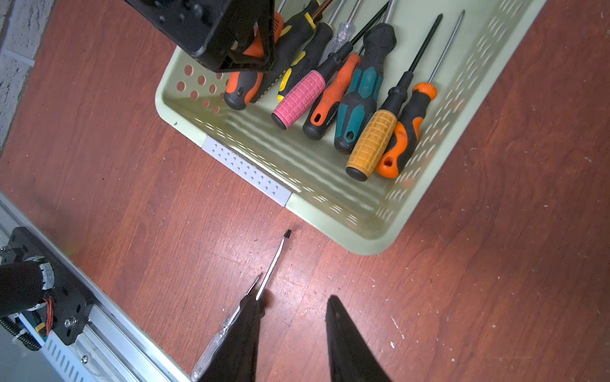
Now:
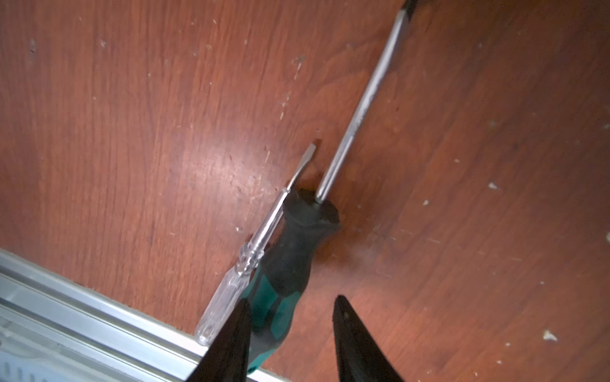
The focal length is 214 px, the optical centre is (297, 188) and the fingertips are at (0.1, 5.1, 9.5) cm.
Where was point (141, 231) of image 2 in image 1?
[180, 303]
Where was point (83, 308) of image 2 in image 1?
[138, 345]
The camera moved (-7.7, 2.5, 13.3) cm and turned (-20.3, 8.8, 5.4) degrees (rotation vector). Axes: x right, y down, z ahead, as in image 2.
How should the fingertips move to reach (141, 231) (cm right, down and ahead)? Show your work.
Same point in image 1: (180, 303)
Lens distortion: small, but non-square pixels can throw off triangulation
Depth ≈ 12.2 cm
Right of the camera ≈ -8.9 cm
Down from the camera ≈ 2.3 cm
From the fingertips = (right, down, depth) − fingertips = (-8.9, 2.3, 12.2) − (0.1, 5.1, 9.5) = (-9.0, -2.8, 2.7) cm
Between the fingers? no
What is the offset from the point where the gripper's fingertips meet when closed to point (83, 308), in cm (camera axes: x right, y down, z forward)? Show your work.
Same point in image 1: (138, 345)
Lens distortion: small, but non-square pixels can throw off triangulation
Depth ≈ 14.8 cm
Right of the camera ≈ -14.8 cm
Down from the camera ≈ 7.7 cm
From the fingertips = (right, down, depth) − fingertips = (-14.8, 7.7, 14.8) − (0.1, 5.1, 9.5) = (-14.9, 2.6, 5.3) cm
Between the fingers? no
